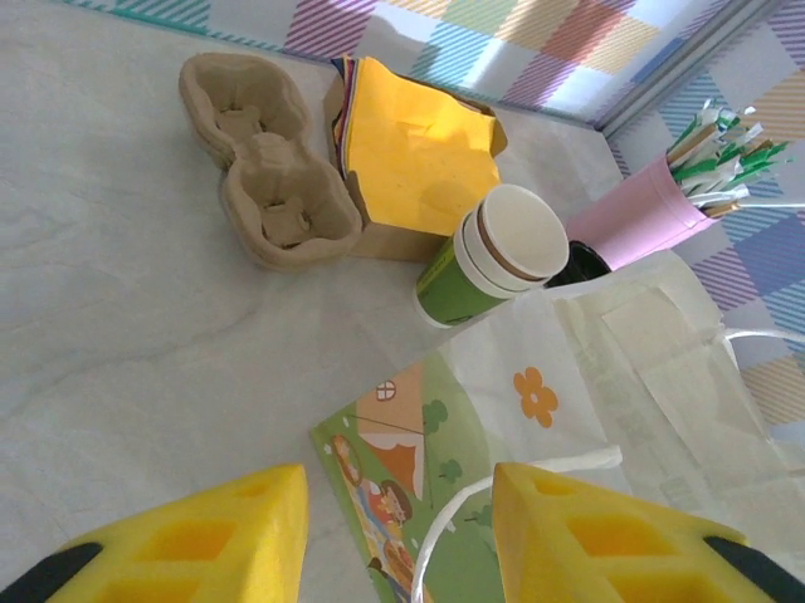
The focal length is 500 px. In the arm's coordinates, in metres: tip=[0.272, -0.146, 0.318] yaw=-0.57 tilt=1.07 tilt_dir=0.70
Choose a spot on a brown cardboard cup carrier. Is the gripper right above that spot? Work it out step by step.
Brown cardboard cup carrier: pixel (292, 212)
Spot straight below the gripper: (179, 565)
Error right in the picture ≈ 0.035 m
Error up in the picture ≈ 0.288 m
Picture right, in the arm's axes = (cos(yaw), sin(yaw)) = (cos(-0.57), sin(-0.57)) = (0.842, -0.540)
Picture up, in the arm's axes = (-sin(yaw), cos(yaw)) = (0.540, 0.842)
Move = error right * picture right + error up * picture up = 0.035 * (0.842, -0.540) + 0.288 * (0.540, 0.842) = (0.185, 0.224) m
New position = tip + move = (0.272, -0.146) + (0.185, 0.224) = (0.457, 0.078) m
Length of the move = sqrt(0.185^2 + 0.224^2) = 0.291 m
Lined up (within 0.02 m)? 0.291 >= 0.02, so no
